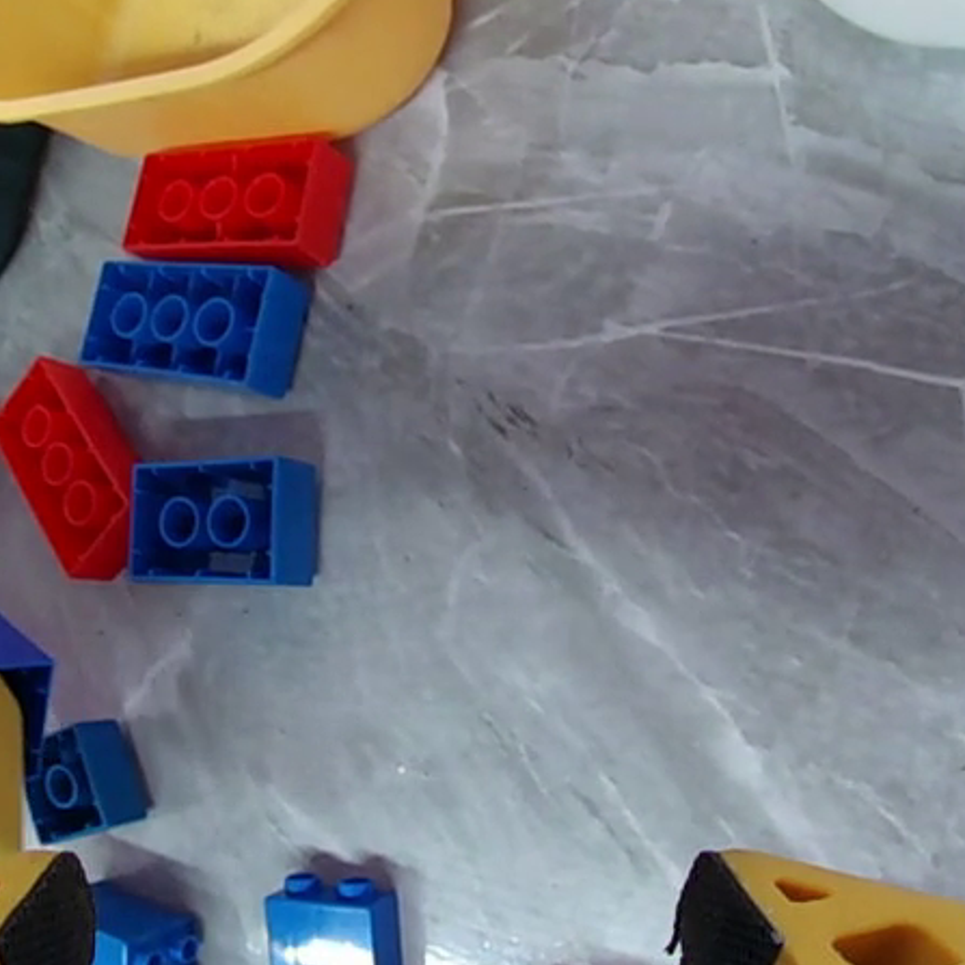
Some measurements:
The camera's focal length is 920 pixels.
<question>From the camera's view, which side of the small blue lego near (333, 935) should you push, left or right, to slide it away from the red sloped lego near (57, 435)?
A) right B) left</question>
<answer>B)</answer>
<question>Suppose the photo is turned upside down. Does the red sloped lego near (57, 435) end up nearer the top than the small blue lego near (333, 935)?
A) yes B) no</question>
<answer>B)</answer>
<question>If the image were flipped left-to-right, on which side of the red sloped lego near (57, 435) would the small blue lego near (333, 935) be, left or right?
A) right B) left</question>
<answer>B)</answer>
